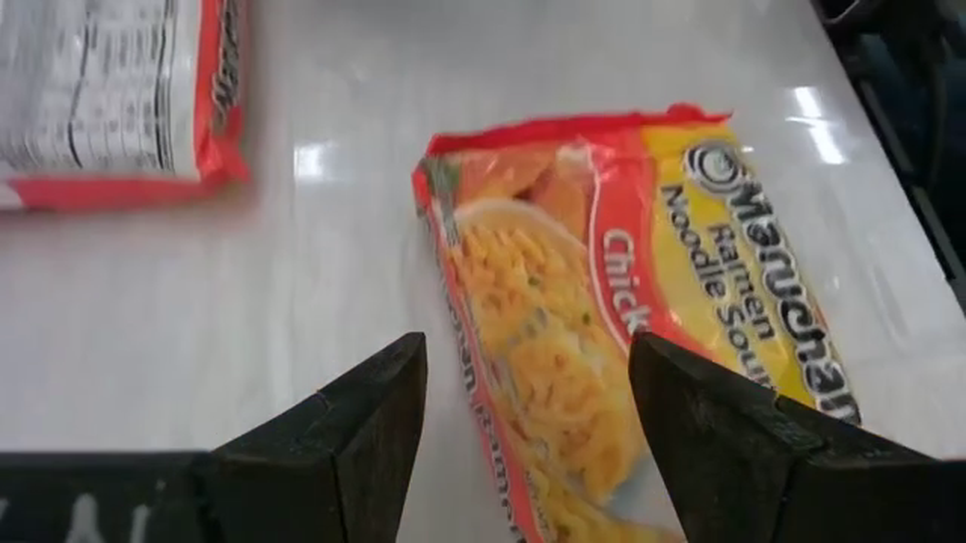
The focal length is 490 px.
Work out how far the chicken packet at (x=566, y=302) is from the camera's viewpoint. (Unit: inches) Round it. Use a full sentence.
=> The chicken packet at (x=566, y=302) sits 5 inches from the camera.
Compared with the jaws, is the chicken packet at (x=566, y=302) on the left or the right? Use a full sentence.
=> The chicken packet at (x=566, y=302) is positioned to the gripper's right.
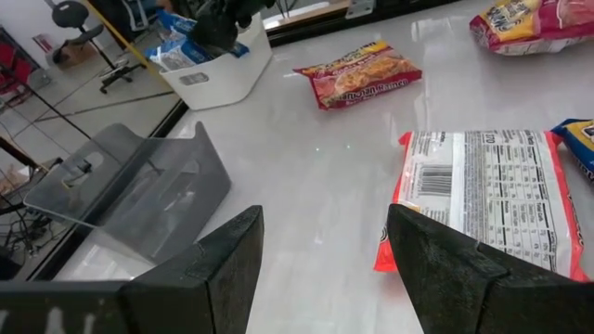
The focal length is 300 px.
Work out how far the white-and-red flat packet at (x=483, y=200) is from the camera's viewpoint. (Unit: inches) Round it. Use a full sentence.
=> The white-and-red flat packet at (x=483, y=200) sits 8 inches from the camera.
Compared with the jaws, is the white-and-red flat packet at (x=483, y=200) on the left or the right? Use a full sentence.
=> The white-and-red flat packet at (x=483, y=200) is positioned to the gripper's right.
